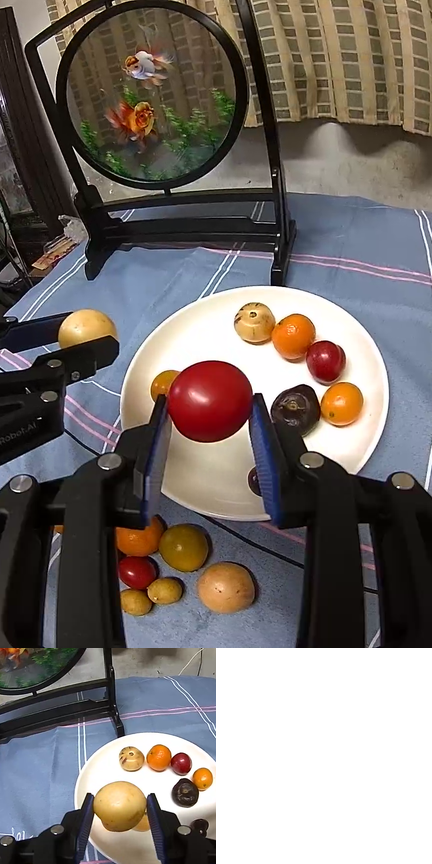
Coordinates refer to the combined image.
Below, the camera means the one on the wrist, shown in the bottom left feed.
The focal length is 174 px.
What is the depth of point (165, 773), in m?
0.307
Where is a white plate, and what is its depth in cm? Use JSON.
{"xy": [91, 772], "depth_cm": 29.4}
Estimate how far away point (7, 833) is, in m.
0.234
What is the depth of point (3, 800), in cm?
27.8
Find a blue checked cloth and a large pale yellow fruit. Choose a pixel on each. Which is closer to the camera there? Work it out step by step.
Blue checked cloth: at (21, 777), depth ≈ 31.6 cm
Large pale yellow fruit: at (119, 806), depth ≈ 10.4 cm
Comparison: 10.4 < 31.6
Answer: large pale yellow fruit
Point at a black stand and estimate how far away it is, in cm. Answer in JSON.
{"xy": [110, 687], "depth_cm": 36.1}
